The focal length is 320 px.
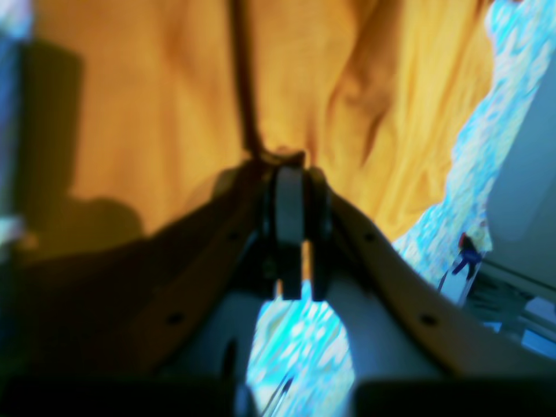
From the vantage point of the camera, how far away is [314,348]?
10.31 inches

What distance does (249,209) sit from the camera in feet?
0.312

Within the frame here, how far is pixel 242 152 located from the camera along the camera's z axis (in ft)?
0.371

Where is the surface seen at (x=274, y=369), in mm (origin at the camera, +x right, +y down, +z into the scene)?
(-2, 111, 219)

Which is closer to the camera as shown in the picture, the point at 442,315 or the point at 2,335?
the point at 442,315

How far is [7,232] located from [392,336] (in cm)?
9.2

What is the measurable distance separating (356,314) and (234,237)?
38 millimetres

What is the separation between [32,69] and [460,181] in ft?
1.542

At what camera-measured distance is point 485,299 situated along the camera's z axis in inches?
72.96

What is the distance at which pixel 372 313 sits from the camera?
0.232ft

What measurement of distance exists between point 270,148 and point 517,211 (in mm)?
706

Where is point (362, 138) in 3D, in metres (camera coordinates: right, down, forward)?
(0.041, -0.034, 0.152)

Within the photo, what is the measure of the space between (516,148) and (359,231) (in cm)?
69.3

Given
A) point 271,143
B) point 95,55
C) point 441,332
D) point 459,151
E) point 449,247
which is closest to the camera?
point 441,332

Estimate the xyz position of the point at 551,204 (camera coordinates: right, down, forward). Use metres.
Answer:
(0.530, -0.007, 0.581)

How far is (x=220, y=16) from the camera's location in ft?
0.286

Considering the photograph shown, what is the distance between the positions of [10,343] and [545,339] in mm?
3424

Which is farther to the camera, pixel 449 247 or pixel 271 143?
pixel 449 247

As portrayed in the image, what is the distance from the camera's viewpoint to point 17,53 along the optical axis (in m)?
0.068

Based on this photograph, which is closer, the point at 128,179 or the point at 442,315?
the point at 442,315

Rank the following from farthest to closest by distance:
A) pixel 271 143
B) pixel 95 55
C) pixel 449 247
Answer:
pixel 449 247
pixel 271 143
pixel 95 55

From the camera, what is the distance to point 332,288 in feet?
0.314

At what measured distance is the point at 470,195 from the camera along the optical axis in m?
0.524
